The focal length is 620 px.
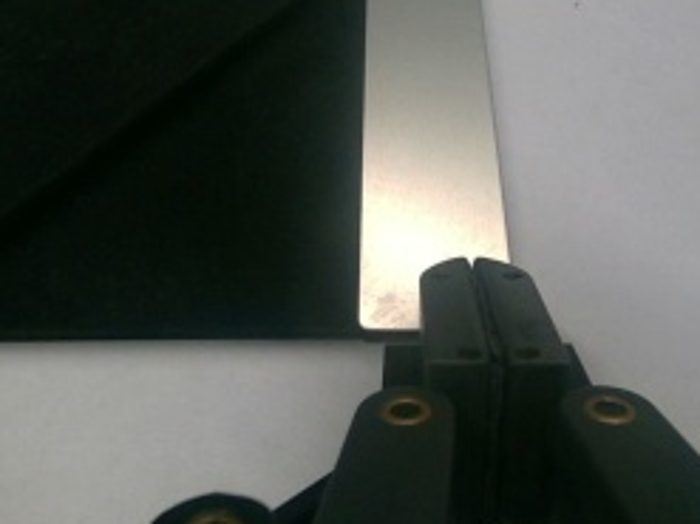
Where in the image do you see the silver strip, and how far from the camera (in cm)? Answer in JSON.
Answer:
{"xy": [432, 140], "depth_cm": 12.1}

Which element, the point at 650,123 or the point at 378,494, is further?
the point at 650,123

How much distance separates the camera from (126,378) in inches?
4.42

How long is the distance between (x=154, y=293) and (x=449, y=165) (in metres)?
0.06

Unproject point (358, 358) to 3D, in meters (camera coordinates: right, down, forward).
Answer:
(0.002, 0.014, 0.093)

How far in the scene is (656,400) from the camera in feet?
0.35

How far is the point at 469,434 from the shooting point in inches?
2.88

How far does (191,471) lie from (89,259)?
3.8 cm

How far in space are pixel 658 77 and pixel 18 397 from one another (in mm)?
154

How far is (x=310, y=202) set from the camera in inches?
4.31

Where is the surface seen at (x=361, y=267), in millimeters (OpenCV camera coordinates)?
(2, 1, 99)

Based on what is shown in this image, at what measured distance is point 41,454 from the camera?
10.8 cm

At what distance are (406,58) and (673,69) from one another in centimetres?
6.8

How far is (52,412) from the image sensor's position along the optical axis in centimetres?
11.1

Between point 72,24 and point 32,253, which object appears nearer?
point 32,253

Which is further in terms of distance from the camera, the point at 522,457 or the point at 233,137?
the point at 233,137

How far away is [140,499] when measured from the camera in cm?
10.3

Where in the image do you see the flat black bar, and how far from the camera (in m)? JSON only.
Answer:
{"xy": [75, 83], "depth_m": 0.131}

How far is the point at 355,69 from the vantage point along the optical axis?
5.44 inches
